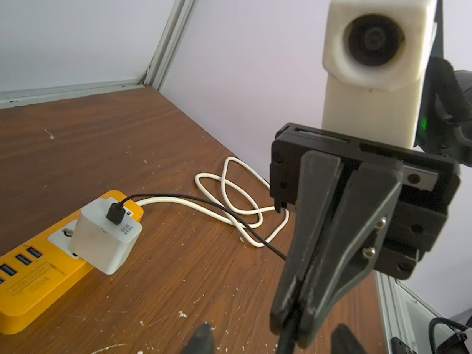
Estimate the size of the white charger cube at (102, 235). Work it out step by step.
Actual size ≈ 6.7 cm
Endpoints: (86, 261), (123, 204)
Size in pixels = √((123 - 86)² + (261 - 204)²) = 68 px
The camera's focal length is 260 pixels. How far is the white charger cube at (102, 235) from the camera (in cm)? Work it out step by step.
Distance = focal length × actual size / size in pixels = 260 × 6.7 / 68 = 25.6 cm
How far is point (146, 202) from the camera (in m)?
0.373
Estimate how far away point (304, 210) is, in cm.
11.6
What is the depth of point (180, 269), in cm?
34.1
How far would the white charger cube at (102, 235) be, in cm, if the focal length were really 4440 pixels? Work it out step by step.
Distance = focal length × actual size / size in pixels = 4440 × 6.7 / 68 = 437.5 cm
